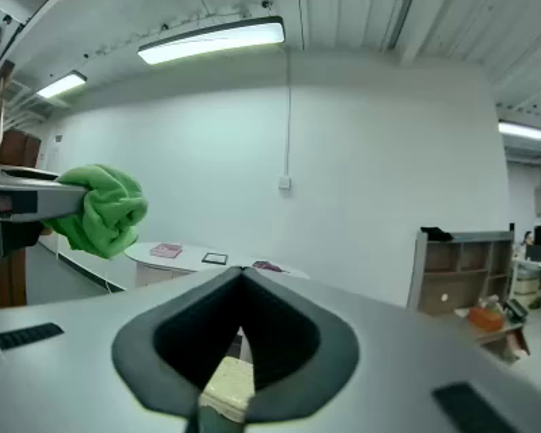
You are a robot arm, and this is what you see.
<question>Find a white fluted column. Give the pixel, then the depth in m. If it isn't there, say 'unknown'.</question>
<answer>unknown</answer>
<question>Point to any cloth, then give the depth in m. If it isn't there, say 'unknown'.</question>
<answer>(104, 207), 0.16 m</answer>
